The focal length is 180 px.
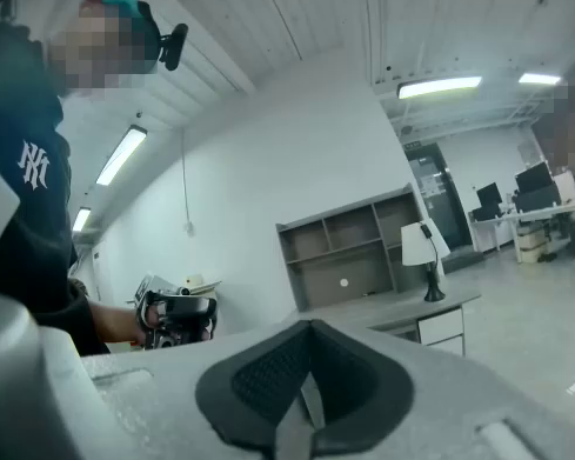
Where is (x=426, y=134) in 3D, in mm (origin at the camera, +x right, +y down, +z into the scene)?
(2725, -1948, 2684)

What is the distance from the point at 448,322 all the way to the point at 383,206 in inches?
29.29

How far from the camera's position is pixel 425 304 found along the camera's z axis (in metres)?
0.60

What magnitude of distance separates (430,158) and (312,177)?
140.31 inches

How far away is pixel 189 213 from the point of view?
5.522ft

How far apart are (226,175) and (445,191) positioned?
4037 mm

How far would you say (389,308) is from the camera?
2.317ft

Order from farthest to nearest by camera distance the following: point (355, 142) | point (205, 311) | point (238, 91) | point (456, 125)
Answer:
point (456, 125) > point (238, 91) > point (355, 142) > point (205, 311)

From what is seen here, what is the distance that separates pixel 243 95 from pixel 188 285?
1.88m

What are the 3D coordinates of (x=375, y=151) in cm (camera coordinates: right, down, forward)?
(58.7, -54.1, 105.8)

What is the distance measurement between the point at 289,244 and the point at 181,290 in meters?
0.93

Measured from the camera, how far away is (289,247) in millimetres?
1208

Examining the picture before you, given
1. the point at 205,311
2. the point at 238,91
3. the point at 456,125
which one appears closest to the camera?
the point at 205,311

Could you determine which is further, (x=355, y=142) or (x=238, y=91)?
(x=238, y=91)

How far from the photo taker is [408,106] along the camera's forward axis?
196.7 centimetres

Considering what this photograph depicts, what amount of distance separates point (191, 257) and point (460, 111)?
466.6cm

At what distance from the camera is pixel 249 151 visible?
1451 millimetres

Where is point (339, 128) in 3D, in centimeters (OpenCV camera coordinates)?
(36.4, -74.7, 116.7)

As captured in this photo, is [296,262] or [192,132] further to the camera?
[192,132]

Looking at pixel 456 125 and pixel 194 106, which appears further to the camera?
pixel 456 125

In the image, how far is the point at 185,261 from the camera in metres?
1.68

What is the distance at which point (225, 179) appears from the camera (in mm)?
1532

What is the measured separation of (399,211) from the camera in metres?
0.97
